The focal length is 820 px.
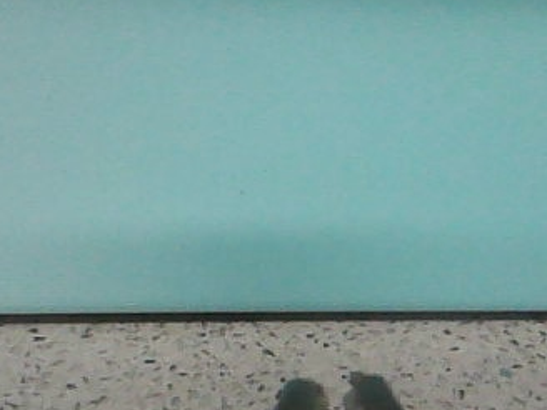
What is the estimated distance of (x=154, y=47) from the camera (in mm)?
156

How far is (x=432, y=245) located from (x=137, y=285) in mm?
69

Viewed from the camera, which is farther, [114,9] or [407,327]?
[407,327]

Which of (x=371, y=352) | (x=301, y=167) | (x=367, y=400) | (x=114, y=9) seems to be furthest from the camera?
(x=371, y=352)

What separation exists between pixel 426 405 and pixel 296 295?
40 millimetres

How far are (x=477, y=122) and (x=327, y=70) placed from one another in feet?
0.111

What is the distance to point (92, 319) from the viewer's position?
0.201 m

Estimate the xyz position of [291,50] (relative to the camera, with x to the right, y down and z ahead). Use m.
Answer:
(0.003, -0.029, 0.158)

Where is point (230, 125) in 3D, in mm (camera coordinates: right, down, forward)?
(-8, -16, 166)

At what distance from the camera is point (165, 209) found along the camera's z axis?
178 millimetres

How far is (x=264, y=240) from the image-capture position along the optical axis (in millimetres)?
185

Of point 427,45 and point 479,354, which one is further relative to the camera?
point 479,354

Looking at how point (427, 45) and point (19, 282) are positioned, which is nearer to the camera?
point (427, 45)

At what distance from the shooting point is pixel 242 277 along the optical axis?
7.56 inches

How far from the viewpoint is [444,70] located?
6.35 inches

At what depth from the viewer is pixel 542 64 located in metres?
0.161

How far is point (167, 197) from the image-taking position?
0.176 meters

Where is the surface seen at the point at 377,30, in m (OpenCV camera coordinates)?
(0.020, -0.033, 0.156)

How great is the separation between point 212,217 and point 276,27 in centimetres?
4.6

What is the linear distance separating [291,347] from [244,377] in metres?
0.015

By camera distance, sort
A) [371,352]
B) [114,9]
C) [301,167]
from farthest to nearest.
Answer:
[371,352] > [301,167] > [114,9]

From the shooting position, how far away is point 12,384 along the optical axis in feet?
0.598

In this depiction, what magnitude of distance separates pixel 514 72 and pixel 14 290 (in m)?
0.119
